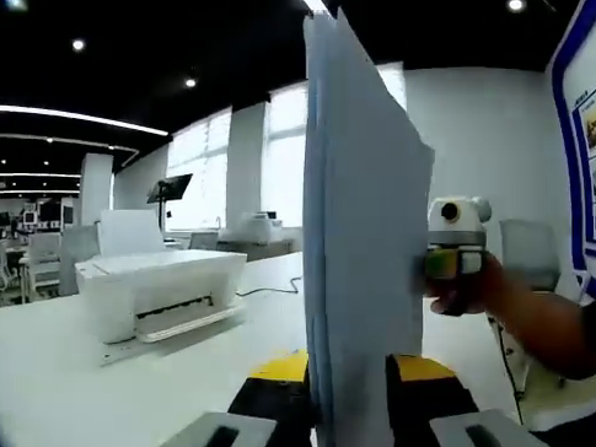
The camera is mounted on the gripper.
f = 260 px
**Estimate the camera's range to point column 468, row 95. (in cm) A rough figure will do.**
192 cm

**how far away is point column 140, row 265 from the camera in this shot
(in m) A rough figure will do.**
0.45 m

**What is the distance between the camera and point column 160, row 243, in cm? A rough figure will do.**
74 cm

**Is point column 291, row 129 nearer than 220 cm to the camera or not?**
no

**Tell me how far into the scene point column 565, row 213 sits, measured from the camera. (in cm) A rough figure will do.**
140 cm

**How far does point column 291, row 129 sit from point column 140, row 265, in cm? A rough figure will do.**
280 cm

